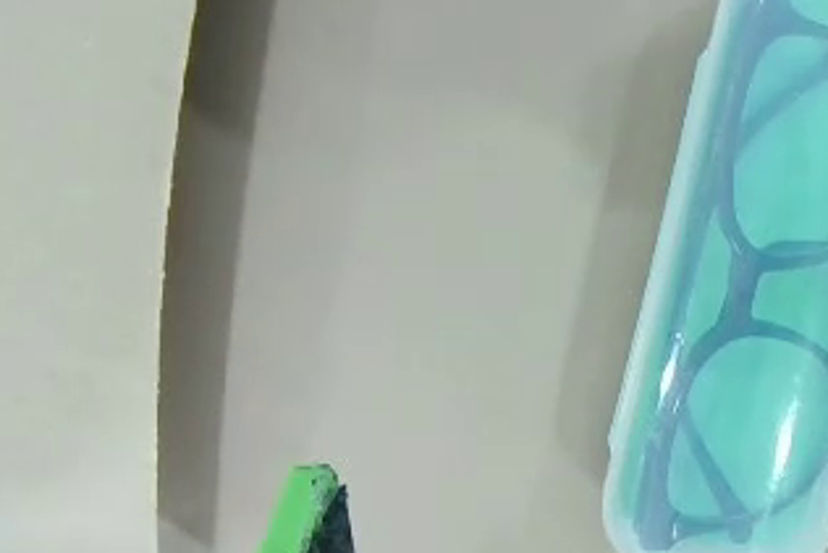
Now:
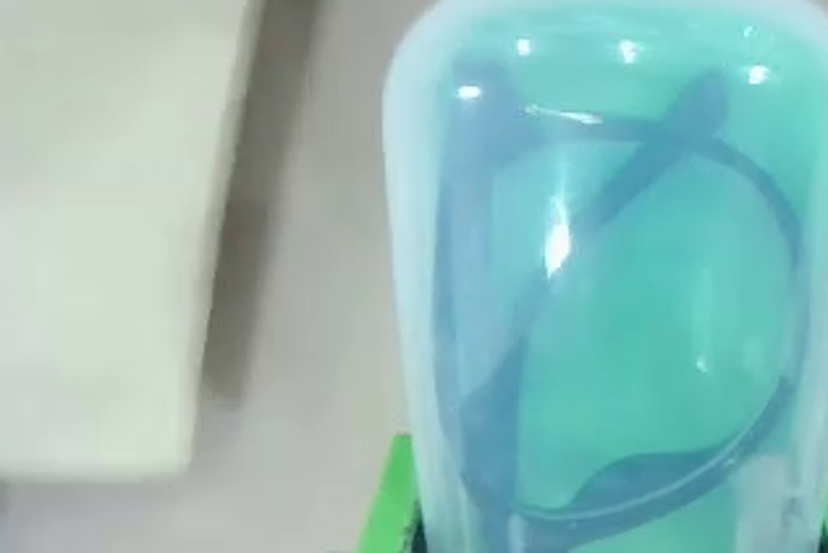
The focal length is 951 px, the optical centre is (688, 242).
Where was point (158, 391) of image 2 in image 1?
[123, 532]
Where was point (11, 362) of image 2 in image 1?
out of view
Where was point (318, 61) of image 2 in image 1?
[253, 172]
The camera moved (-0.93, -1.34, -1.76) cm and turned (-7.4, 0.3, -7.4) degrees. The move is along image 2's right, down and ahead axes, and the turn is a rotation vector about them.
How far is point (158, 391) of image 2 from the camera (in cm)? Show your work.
In image 1: (123, 532)
Lens distortion: too large to triangulate
Depth ≈ 24.3 cm
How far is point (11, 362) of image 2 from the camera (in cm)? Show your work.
In image 1: out of view, so can't triangulate
Depth ≈ 21.3 cm
